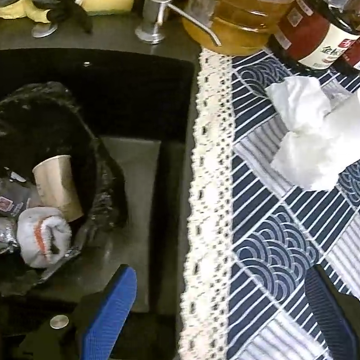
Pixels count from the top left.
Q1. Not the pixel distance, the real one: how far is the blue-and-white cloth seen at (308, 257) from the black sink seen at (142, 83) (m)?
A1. 0.275 m.

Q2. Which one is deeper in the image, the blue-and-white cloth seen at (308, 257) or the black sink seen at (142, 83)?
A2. The black sink.

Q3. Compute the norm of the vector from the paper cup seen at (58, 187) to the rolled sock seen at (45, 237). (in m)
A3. 0.070 m.

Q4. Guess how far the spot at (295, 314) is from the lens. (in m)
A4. 0.211 m.

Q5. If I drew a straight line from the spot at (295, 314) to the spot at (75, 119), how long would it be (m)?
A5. 0.322 m.

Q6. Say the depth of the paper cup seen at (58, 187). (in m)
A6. 0.323 m.

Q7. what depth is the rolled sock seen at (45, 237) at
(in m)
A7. 0.281 m.

